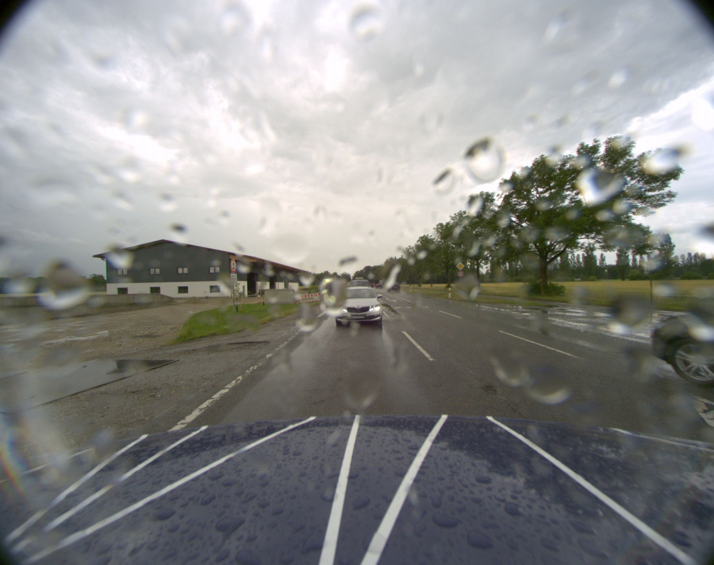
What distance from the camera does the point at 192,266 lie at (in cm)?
4640

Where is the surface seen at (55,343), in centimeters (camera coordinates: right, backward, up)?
(-1276, -1089, -260)

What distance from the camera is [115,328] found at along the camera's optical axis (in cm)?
1460

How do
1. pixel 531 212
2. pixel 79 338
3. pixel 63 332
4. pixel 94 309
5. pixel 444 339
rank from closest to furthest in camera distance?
pixel 444 339, pixel 79 338, pixel 63 332, pixel 531 212, pixel 94 309

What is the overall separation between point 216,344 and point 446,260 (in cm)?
3613

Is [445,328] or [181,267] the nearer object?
[445,328]

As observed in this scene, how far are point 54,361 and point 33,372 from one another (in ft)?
3.92

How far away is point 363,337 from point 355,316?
153 centimetres

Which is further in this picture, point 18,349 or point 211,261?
point 211,261

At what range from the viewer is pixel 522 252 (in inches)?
954

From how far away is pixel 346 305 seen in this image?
9.50 meters

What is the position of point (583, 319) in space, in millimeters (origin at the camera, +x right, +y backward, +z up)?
(9636, -10792, -1594)

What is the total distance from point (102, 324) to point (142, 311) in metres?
8.19

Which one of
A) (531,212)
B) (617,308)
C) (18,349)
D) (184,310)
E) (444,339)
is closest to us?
(444,339)

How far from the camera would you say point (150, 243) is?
45.5m

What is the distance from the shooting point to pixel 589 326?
9.29 m

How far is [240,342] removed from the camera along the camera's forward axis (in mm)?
8399

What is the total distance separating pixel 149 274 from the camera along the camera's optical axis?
4639 centimetres

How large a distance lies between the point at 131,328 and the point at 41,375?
370 inches

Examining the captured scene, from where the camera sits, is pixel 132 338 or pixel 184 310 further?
pixel 184 310

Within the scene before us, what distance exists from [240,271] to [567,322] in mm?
51056

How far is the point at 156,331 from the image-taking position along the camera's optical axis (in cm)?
1302

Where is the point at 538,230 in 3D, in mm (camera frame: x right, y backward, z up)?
(15536, -21862, 4389)
